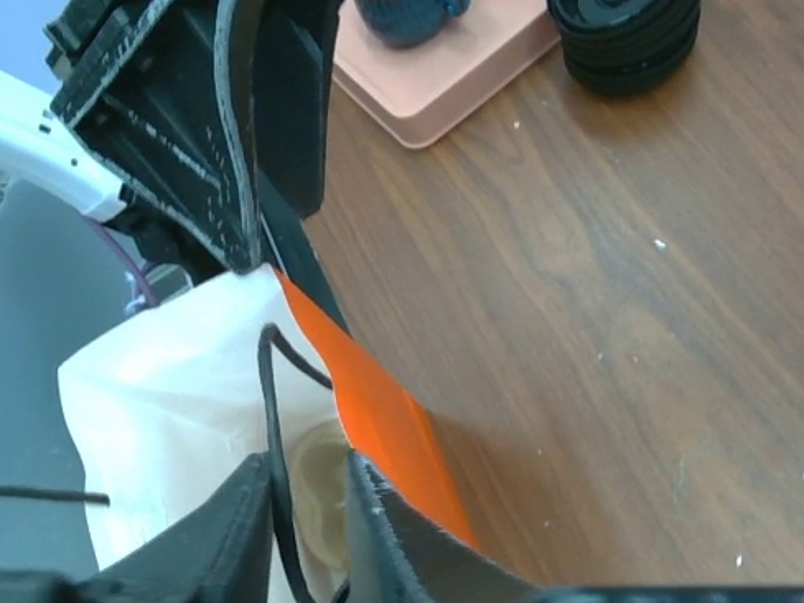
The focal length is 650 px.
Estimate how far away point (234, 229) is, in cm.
23.0
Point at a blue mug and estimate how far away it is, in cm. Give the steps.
Location: (404, 10)
Edges: (359, 13), (463, 13)
Apparent size = 463 − 359 = 104 px
True size ≈ 8.4 cm
Distance from the camera = focal length × true size / apparent size = 650 × 8.4 / 104 = 52.5 cm
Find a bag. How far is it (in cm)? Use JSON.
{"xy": [162, 399], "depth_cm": 28.0}
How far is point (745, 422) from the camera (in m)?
0.403
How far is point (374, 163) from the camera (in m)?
0.568
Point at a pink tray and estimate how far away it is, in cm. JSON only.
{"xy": [419, 89], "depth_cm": 54.5}
